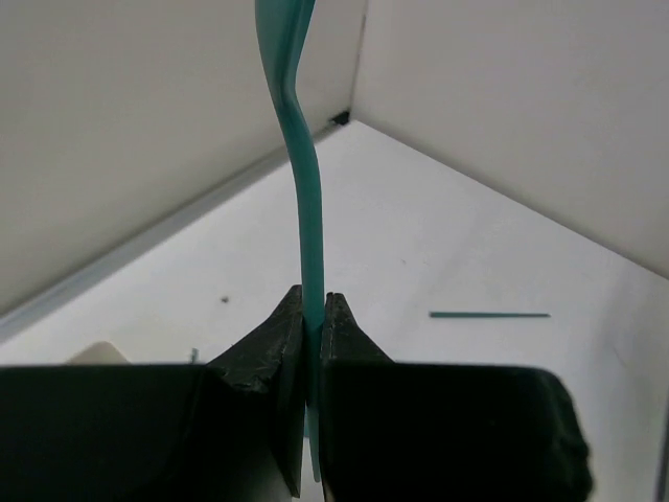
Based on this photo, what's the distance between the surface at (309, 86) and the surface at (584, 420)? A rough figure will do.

Around 69 cm

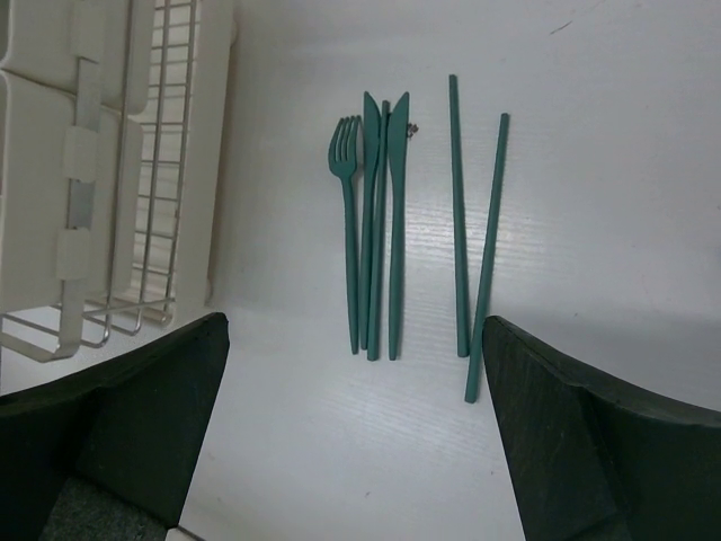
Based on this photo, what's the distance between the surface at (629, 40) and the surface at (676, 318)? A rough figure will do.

Around 16 cm

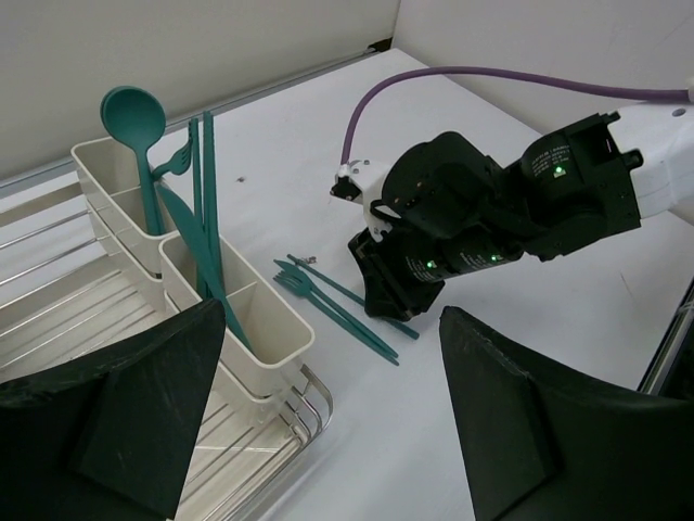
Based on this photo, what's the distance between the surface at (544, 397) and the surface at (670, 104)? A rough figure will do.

Around 29 cm

